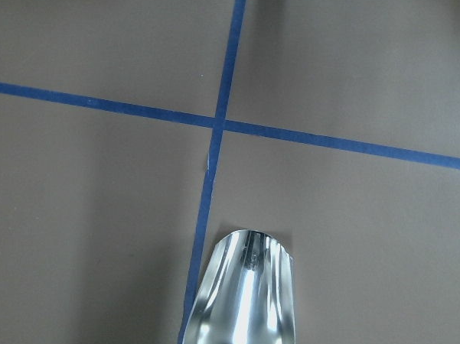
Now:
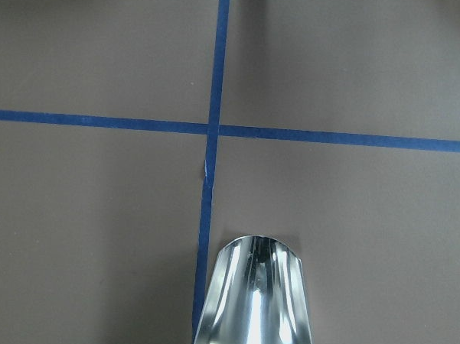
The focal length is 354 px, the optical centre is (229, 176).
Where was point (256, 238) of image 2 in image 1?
[251, 232]
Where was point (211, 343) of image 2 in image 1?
[203, 325]
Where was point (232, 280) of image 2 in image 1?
[226, 269]
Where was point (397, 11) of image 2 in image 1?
[412, 21]
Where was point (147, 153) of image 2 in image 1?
[151, 141]
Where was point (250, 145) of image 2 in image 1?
[254, 143]
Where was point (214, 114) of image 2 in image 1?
[221, 108]
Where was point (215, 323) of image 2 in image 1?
[207, 307]
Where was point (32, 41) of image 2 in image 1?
[39, 14]
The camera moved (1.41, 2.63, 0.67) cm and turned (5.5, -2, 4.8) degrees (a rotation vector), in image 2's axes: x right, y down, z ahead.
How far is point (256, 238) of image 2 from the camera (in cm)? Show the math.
Match in image 1: (251, 232)
Lens distortion: small
Corrected for the turn = (251, 232) rotated by (-5.5, 2, -4.8) degrees = (270, 265)
Disparity in y = 265 - 238 = 27 px
Pixels from centre = 265 - 176 = 89 px
Depth = (focal length · move down - pixels from centre · move ahead) / disparity = (354 · 2.63 - 89 · 0.67) / 27 = (931.02 - 59.63) / 27 = 871.39 / 27 = 32.3 cm
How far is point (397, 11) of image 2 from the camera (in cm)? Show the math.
Match in image 1: (412, 21)
Lens distortion: small
Corrected for the turn = (412, 21) rotated by (-5.5, 2, -4.8) degrees = (408, 43)
Disparity in y = 43 - 11 = 32 px
Pixels from centre = 43 - 176 = -133 px
Depth = (focal length · move down - pixels from centre · move ahead) / disparity = (354 · 2.63 - (-133) · 0.67) / 32 = (931.02 - (-89.11)) / 32 = 1020.13 / 32 = 31.9 cm
